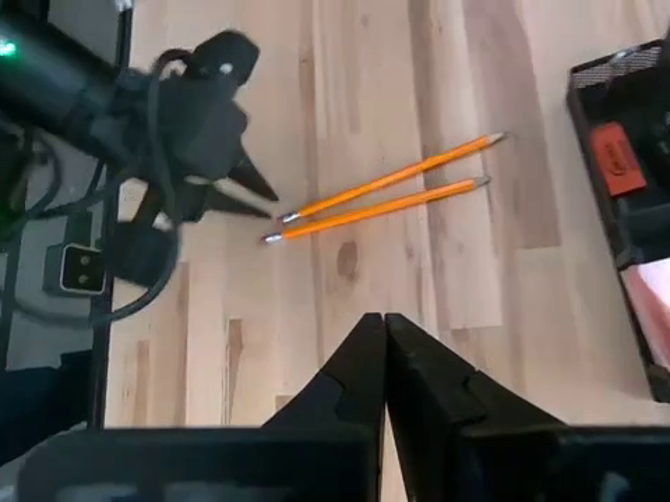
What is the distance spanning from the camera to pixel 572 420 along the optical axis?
271 mm

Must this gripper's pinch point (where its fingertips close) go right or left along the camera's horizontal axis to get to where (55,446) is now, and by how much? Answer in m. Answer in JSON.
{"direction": "left", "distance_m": 0.035}

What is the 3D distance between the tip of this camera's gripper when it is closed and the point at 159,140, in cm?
19.0

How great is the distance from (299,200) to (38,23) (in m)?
0.209

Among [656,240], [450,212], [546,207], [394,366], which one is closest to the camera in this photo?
[394,366]

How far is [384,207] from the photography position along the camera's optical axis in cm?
34.4

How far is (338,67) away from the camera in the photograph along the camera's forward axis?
39.0 cm

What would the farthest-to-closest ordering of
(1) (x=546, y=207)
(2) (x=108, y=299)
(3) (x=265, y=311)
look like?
(2) (x=108, y=299)
(3) (x=265, y=311)
(1) (x=546, y=207)

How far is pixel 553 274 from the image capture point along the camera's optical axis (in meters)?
0.291

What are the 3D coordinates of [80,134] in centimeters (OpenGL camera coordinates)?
(-13.0, 6.0, -23.4)

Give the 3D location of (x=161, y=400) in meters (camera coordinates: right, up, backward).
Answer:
(-0.151, -0.130, -0.395)

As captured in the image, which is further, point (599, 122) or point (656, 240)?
point (599, 122)

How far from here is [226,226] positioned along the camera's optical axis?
403 mm

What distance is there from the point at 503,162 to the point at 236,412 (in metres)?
0.280

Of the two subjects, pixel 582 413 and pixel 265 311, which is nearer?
pixel 582 413

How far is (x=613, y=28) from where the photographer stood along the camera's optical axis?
30.5cm

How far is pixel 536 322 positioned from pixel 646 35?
20.8 centimetres

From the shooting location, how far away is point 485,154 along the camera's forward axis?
0.324 metres

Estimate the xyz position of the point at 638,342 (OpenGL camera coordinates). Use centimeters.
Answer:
(18.2, -5.5, -26.4)

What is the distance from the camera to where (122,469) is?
1.39 inches

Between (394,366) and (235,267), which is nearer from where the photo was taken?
(394,366)

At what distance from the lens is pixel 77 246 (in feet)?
1.390

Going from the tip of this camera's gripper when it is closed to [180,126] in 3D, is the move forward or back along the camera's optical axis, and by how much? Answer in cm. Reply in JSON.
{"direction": "forward", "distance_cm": 13.5}

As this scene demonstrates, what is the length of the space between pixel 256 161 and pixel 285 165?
3.2 cm

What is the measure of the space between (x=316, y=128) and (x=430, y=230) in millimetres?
136

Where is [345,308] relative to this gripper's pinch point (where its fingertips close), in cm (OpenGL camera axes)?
(-0.5, -2.5, -23.5)

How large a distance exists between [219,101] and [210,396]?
0.244 metres
